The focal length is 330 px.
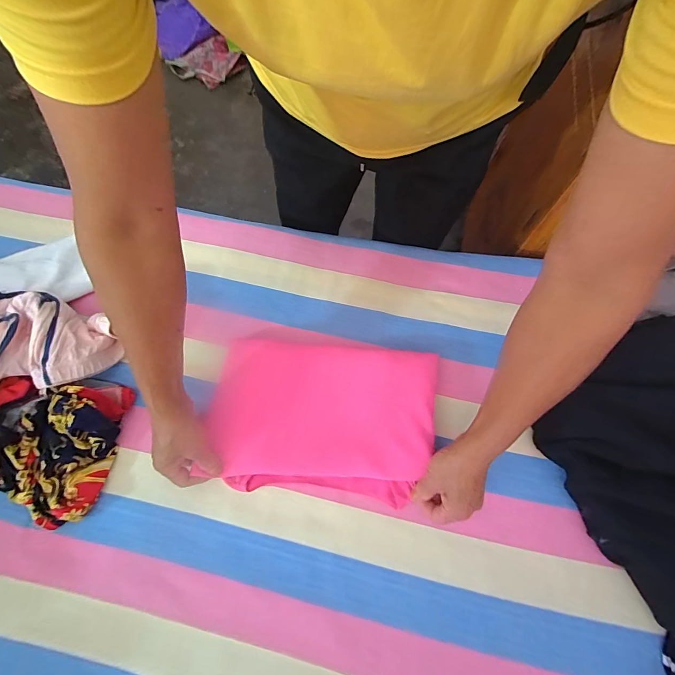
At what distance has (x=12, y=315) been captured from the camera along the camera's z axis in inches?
17.31

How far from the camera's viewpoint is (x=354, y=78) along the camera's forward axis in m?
0.226

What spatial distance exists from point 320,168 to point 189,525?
0.553 m

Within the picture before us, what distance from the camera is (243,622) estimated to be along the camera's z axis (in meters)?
0.401

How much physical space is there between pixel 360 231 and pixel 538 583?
1061 mm

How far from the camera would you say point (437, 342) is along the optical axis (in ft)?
1.609

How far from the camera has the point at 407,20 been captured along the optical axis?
17.0 cm

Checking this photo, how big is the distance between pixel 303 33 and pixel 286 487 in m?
0.448

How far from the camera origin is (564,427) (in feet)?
1.398

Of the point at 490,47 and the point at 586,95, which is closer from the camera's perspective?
the point at 490,47

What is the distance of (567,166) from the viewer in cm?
47.9

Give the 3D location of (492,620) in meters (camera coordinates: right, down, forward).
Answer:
(0.183, 0.333, 0.390)

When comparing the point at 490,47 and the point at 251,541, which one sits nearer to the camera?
the point at 490,47

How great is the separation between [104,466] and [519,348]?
1.658 ft

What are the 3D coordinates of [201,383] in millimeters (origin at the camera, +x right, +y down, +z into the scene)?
(-198, 68, 484)

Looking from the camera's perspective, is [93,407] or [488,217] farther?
[488,217]

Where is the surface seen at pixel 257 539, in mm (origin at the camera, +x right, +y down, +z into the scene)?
(-101, 254, 418)

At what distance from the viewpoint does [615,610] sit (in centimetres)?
37.0

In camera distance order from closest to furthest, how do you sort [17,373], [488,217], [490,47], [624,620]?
1. [490,47]
2. [624,620]
3. [17,373]
4. [488,217]

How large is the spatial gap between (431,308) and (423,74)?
36.4 centimetres

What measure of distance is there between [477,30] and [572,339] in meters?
0.222

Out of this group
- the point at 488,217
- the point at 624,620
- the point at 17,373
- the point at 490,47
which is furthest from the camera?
the point at 488,217

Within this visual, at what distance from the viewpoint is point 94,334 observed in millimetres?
456
